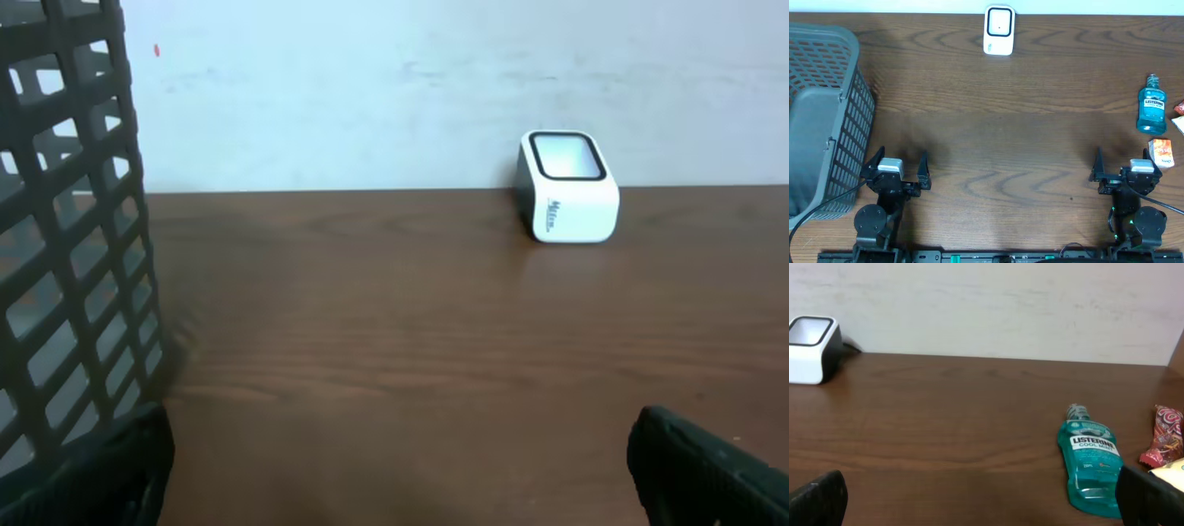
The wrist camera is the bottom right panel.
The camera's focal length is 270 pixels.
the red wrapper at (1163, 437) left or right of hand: right
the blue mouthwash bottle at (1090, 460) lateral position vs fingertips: right 13.0 cm
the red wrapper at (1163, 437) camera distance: 38.5 cm
